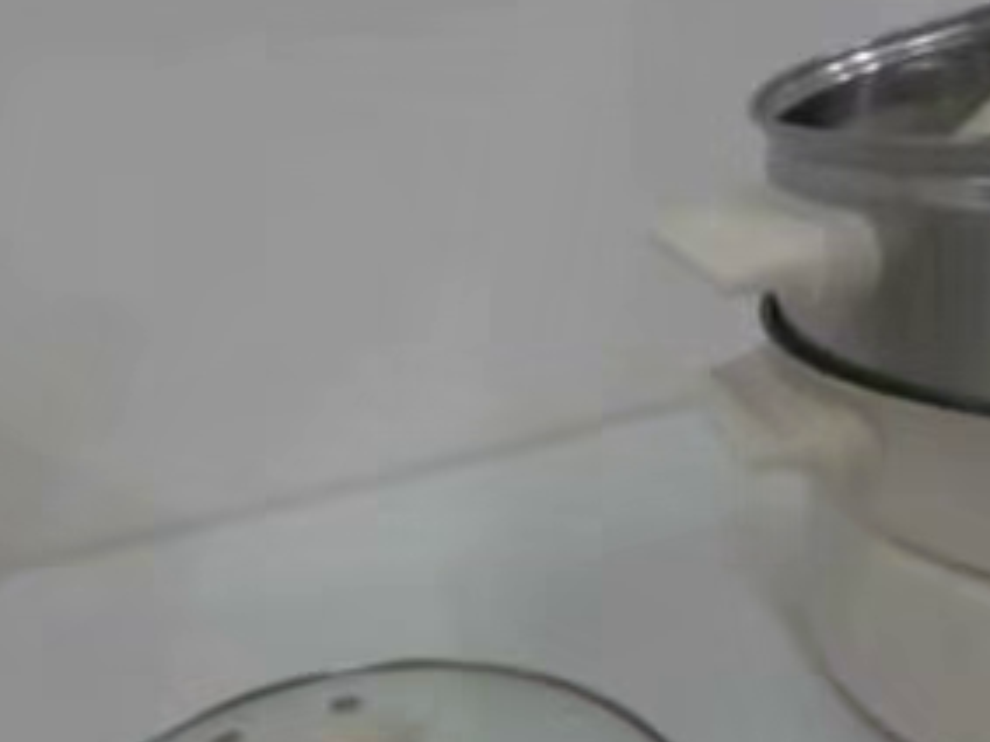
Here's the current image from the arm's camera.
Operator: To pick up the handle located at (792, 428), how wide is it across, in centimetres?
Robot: 3.5 centimetres
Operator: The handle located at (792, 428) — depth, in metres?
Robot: 0.370 metres
